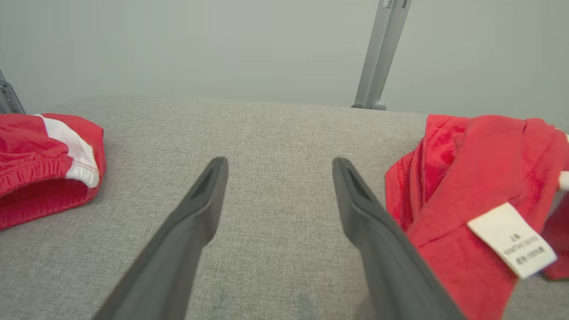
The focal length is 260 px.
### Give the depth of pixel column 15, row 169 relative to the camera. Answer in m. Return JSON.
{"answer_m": 0.17}

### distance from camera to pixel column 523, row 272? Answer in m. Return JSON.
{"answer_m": 0.11}

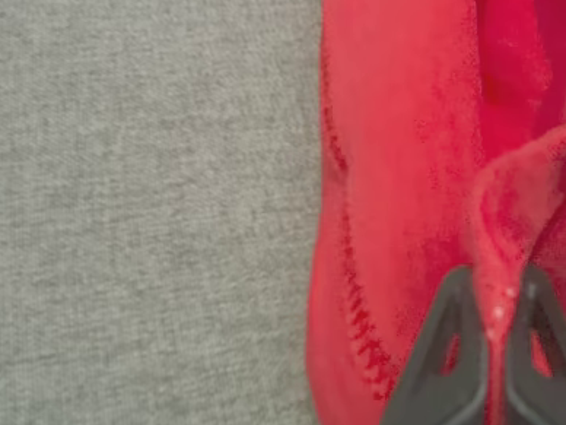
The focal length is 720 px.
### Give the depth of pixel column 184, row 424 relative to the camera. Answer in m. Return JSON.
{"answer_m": 0.12}

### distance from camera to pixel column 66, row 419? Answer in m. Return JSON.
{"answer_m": 0.12}

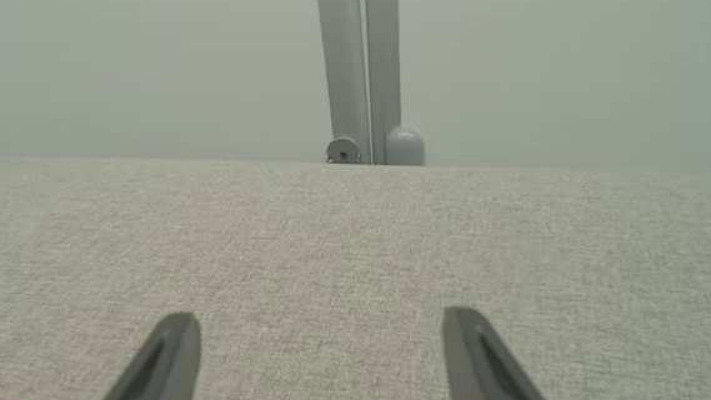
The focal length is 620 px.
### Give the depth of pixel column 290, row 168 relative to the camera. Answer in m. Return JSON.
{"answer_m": 0.35}

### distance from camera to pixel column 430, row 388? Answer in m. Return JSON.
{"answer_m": 0.19}

